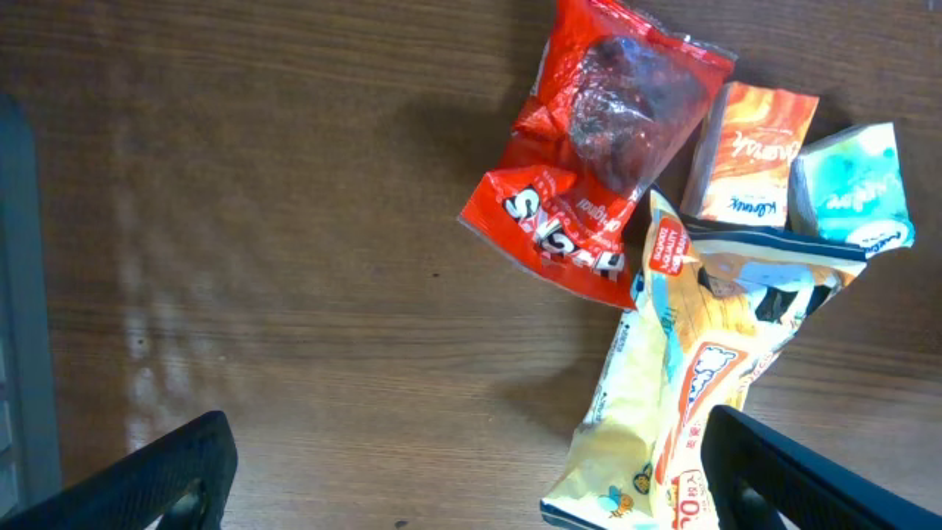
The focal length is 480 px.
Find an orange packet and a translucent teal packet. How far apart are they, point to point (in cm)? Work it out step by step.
Orange packet: pixel (757, 122), depth ≈ 25.3 cm
Translucent teal packet: pixel (845, 189), depth ≈ 26.7 cm
Offset across the image ≈ 6.7 cm
Depth offset = 26.7 - 25.3 = 1.4 cm
Straight-line distance = sqrt(offset across the image^2 + depth offset^2) = sqrt(6.7^2 + 1.4^2) = 6.8 cm
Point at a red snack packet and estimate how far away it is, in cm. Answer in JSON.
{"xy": [629, 81], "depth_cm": 24.1}
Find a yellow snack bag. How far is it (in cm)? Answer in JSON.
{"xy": [733, 281], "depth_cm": 24.1}
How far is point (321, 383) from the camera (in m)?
0.307
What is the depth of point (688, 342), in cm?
23.9
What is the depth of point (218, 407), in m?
0.308
